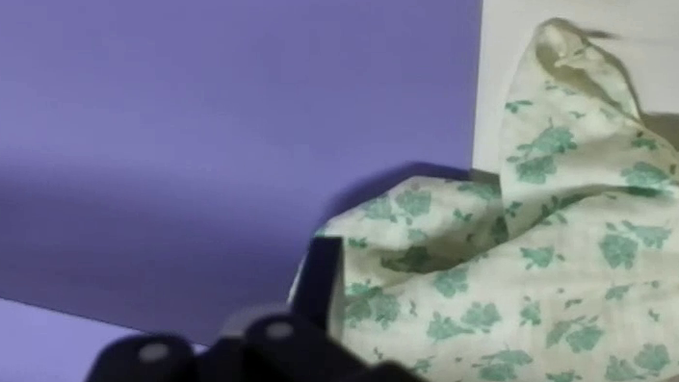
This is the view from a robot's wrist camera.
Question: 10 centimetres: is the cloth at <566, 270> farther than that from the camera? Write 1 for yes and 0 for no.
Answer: 1

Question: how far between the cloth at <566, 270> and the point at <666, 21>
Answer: 9.4 centimetres

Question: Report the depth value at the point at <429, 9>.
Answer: 24.8 centimetres

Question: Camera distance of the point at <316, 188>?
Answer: 29.9 centimetres

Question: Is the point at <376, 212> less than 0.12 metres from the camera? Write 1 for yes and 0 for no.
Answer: 0

